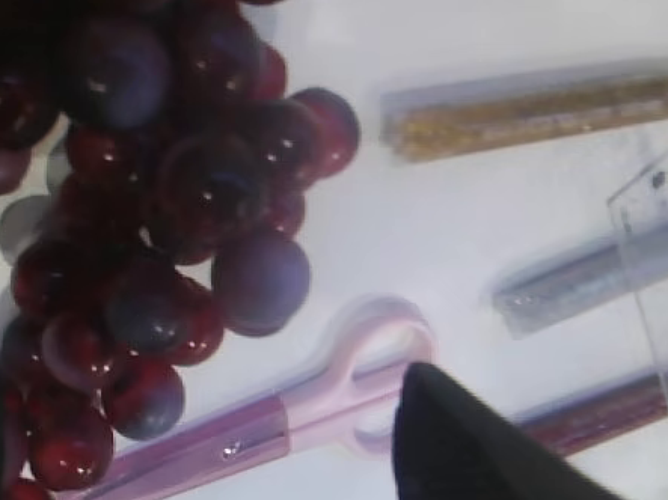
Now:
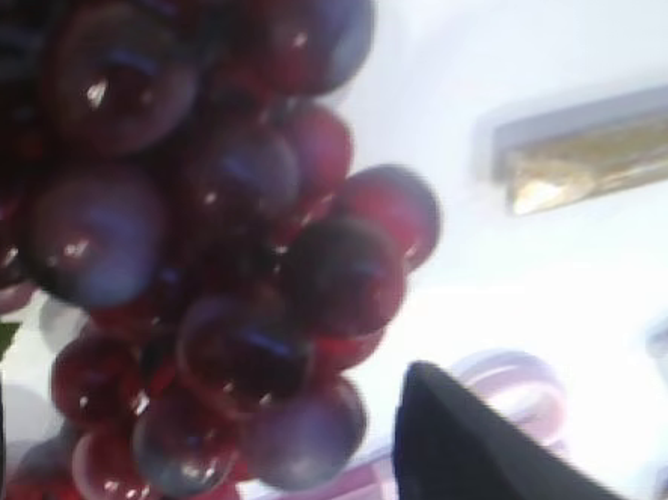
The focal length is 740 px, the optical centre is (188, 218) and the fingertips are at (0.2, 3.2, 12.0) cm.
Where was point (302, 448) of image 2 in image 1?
[265, 283]
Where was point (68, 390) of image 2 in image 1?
[29, 289]
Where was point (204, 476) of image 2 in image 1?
[166, 334]
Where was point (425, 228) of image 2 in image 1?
[348, 137]
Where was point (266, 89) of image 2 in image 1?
out of view
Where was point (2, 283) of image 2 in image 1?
[13, 144]
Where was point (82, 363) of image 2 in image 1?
[40, 265]
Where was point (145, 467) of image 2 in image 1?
[116, 326]
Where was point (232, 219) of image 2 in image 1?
[215, 85]
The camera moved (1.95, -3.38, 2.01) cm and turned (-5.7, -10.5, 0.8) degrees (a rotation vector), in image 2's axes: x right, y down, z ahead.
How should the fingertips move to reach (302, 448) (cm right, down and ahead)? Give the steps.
Same point in image 1: (265, 283)
Lens distortion: small
Corrected for the turn = (265, 283) rotated by (5.7, 10.5, -0.8) degrees = (406, 208)
Disparity in y = 208 - 448 = -240 px
Pixels from centre = 208 - 218 = -10 px
Depth = (focal length * move down - pixels from centre * move ahead) / disparity = (740 * (-3.38) - (-10) * 2.01) / (-240) = (-2501.2 - (-20.1)) / (-240) = -2481.1 / (-240) = 10.3 cm
Right of the camera = (x - centre x) * depth / focal length = (302 - 188) * 10.3 / 740 = 1.6 cm
Down from the camera = (y - centre y) * depth / focal length = (448 - 218) * 10.3 / 740 = 3.2 cm
Offset = (right, down, depth) - fingertips = (1.6, 3.2, 10.3) - (0.2, 3.2, 12.0) = (1.4, 0.0, -1.7) cm
Between the fingers? yes
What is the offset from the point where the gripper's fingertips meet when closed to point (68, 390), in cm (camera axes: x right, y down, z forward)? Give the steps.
Same point in image 1: (29, 289)
Lens distortion: small
Corrected for the turn = (29, 289) rotated by (5.7, 10.5, -0.8) degrees = (168, 215)
Disparity in y = 215 - 390 = -175 px
Pixels from centre = 215 - 218 = -3 px
Depth = (focal length * move down - pixels from centre * move ahead) / disparity = (740 * (-3.38) - (-3) * 2.01) / (-175) = (-2501.2 - (-6.03)) / (-175) = -2495.17 / (-175) = 14.3 cm
Right of the camera = (x - centre x) * depth / focal length = (68 - 188) * 14.3 / 740 = -2.3 cm
Down from the camera = (y - centre y) * depth / focal length = (390 - 218) * 14.3 / 740 = 3.3 cm
Offset = (right, down, depth) - fingertips = (-2.3, 3.3, 14.3) - (0.2, 3.2, 12.0) = (-2.5, 0.1, 2.3) cm
Between the fingers? no
